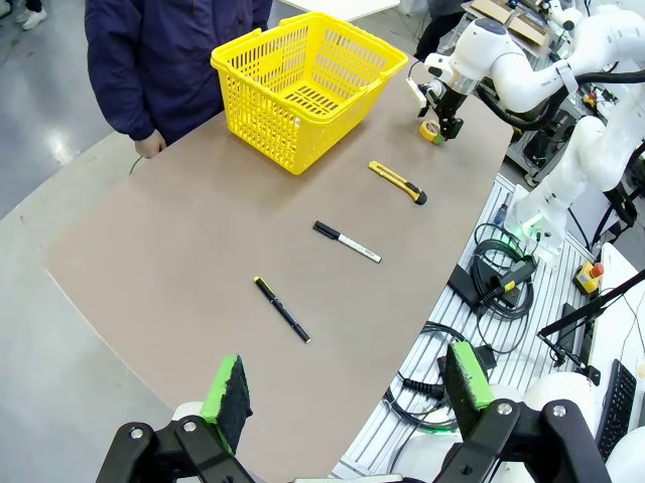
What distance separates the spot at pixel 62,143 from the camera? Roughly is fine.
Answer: Approximately 1655 millimetres.
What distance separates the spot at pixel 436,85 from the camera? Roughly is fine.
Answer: Approximately 723 millimetres.
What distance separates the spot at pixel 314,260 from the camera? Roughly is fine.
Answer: Approximately 627 millimetres.
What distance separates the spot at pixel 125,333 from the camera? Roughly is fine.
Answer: Approximately 488 millimetres.
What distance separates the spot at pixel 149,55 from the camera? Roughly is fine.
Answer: Approximately 655 millimetres.
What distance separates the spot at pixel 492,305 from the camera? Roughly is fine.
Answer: Approximately 822 millimetres.
